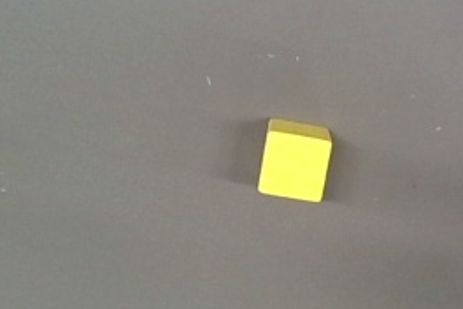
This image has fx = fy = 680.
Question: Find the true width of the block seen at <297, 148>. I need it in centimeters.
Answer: About 5.0 centimeters, judging by the image.

